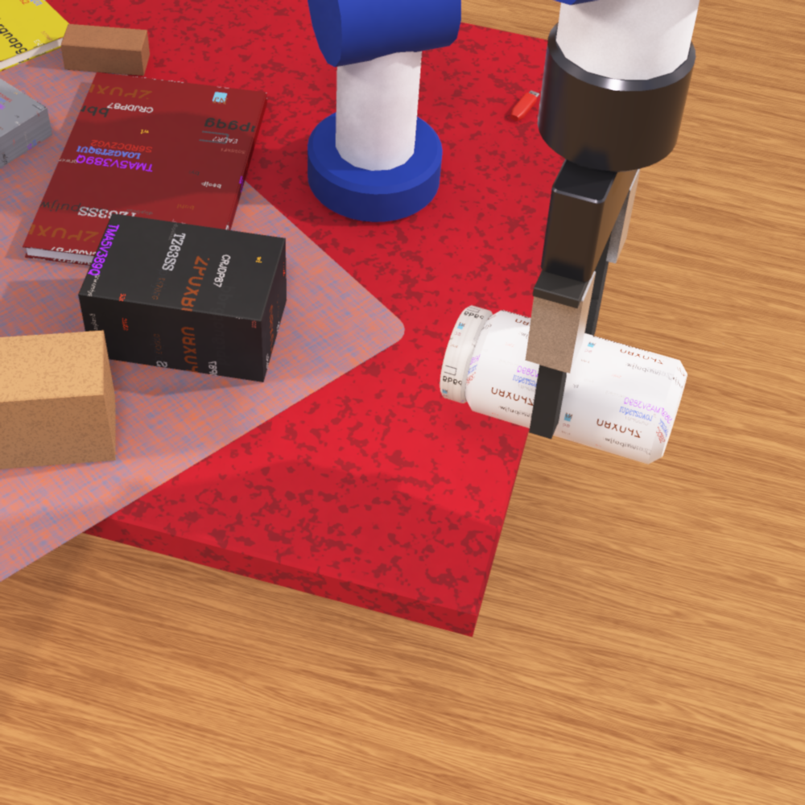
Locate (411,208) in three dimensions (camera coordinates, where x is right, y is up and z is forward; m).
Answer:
(0.007, 0.142, 0.990)

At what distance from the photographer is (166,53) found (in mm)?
1106

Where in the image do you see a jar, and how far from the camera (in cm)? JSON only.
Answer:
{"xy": [596, 393], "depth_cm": 72.8}

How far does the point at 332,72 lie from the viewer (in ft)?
3.62

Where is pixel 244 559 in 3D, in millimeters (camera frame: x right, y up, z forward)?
(-96, -95, 814)

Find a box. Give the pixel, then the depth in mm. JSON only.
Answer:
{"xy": [187, 296], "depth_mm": 852}

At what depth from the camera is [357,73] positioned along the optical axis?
3.002 feet

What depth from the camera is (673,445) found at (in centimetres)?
167.6

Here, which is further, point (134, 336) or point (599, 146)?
point (134, 336)

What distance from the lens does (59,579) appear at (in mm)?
1509

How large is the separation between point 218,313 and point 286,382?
74 millimetres

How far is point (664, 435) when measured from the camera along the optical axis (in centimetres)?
72.7

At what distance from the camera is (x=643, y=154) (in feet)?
1.98

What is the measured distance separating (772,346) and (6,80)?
1096mm

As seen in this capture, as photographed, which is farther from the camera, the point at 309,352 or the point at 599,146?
the point at 309,352

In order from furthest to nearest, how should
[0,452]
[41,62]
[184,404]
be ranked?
[41,62], [184,404], [0,452]

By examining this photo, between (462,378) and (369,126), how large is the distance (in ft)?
0.89

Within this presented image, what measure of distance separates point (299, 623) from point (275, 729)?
0.421ft

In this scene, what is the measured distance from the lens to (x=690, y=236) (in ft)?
6.29
